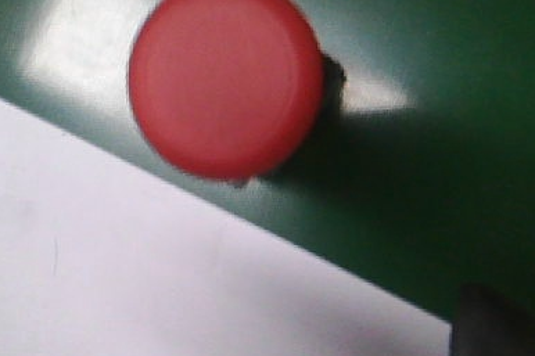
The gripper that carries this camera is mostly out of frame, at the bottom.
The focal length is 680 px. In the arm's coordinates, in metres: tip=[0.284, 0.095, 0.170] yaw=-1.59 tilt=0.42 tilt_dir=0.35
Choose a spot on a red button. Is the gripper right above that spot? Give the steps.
Red button: pixel (226, 72)
Going straight down, the gripper lands at: (289, 251)
Gap right in the picture ≈ 0.003 m
Gap up in the picture ≈ 0.045 m
Picture right, in the arm's axes = (cos(yaw), sin(yaw)) = (cos(-1.59), sin(-1.59)) = (-0.019, -1.000)
Picture up, in the arm's axes = (-sin(yaw), cos(yaw)) = (1.000, -0.019)
Move = gap right × picture right + gap up × picture up = 0.003 × (-0.019, -1.000) + 0.045 × (1.000, -0.019) = (0.045, -0.004) m
Target = tip + move = (0.284, 0.095) + (0.045, -0.004) = (0.329, 0.091) m
Length of the move = √(0.045² + (-0.004)²) = 0.045 m
Lined up (within 0.02 m)? 0.045 ≥ 0.02, so no
